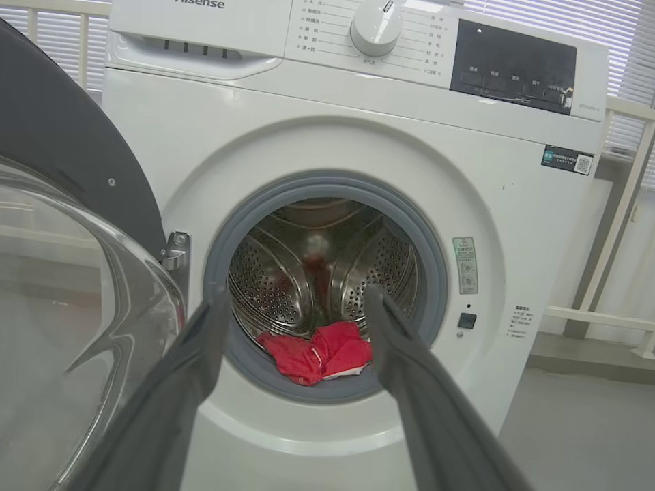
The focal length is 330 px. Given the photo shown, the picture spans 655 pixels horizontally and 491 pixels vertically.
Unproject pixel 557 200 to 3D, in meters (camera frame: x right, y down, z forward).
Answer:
(0.291, -0.056, 0.431)

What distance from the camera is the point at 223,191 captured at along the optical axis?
41.9 cm

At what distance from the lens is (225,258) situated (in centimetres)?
43.1

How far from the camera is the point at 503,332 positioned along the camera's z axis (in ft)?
1.52

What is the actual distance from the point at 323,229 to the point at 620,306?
1687 millimetres

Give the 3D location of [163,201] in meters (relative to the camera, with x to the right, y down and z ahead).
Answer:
(-0.200, -0.054, 0.396)

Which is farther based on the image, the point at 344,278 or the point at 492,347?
the point at 344,278

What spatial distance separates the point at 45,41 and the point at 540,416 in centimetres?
213.8

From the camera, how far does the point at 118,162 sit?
0.935ft

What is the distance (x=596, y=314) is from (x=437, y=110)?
1684 mm

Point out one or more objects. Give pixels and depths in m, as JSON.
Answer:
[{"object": "shiny drum", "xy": [308, 266], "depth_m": 0.820}]

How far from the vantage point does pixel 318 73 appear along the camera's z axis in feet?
1.27

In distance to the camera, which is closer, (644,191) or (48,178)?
(48,178)

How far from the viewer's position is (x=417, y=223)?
44.1 centimetres

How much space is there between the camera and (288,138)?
41.0cm

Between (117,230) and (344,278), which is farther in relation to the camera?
(344,278)

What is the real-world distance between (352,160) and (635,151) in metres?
1.65

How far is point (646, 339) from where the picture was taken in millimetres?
1575
